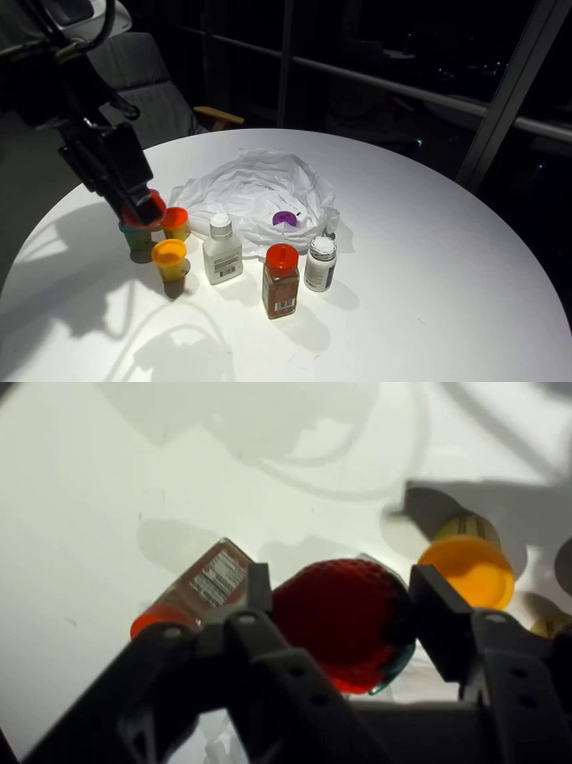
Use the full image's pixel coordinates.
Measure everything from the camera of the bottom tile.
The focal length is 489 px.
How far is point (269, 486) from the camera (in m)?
0.355
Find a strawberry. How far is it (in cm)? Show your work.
Pixel: (334, 616)
Endpoints: (302, 569), (402, 667)
Span in the image = √((402 − 302)² + (667 − 569)²) = 140 px
Physical span ≈ 4.4 cm
Distance = focal length × physical span ÷ span in the image = 489 × 4.4 ÷ 140 = 15.4 cm
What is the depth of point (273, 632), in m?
0.120
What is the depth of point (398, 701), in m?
0.344
